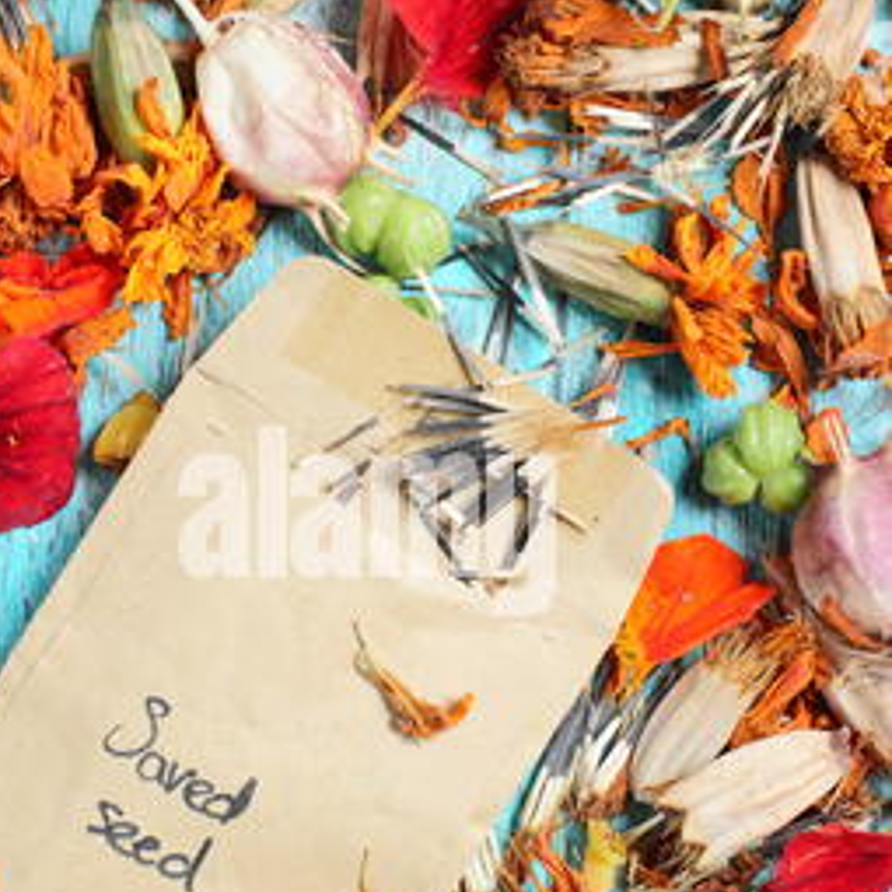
### Width across the papery seed husk at column 285, row 110, please.
21 millimeters

### How distant is the papery seed husk at column 285, row 110 from the green seed pod at column 131, row 71?
21 millimeters

